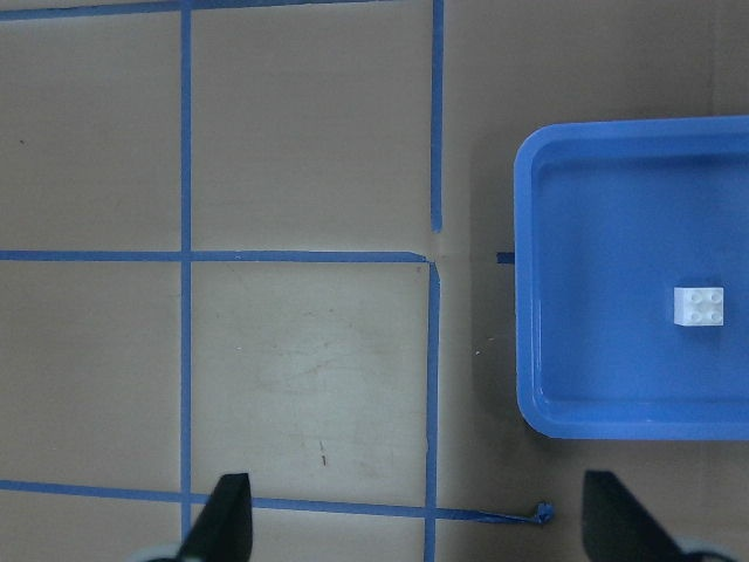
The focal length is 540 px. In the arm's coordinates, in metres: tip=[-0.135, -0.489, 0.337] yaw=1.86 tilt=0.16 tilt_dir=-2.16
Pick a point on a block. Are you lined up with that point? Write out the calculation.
Block: pixel (698, 305)
Going straight down, the gripper lands at: (433, 348)
Error right in the image ~ 0.223 m
Error up in the image ~ 0.036 m
Image right, in the arm's axes = (cos(yaw), sin(yaw)) = (cos(1.86), sin(1.86)) = (-0.285, 0.958)
Image up, in the arm's axes = (-sin(yaw), cos(yaw)) = (-0.958, -0.285)
Move = error right * image right + error up * image up = 0.223 * (-0.285, 0.958) + 0.036 * (-0.958, -0.285) = (-0.098, 0.203) m
Target = tip + move = (-0.135, -0.489) + (-0.098, 0.203) = (-0.233, -0.286) m
Length of the move = sqrt((-0.098)**2 + 0.203**2) = 0.225 m
Lined up (within 0.02 m)? 0.225 >= 0.02, so no
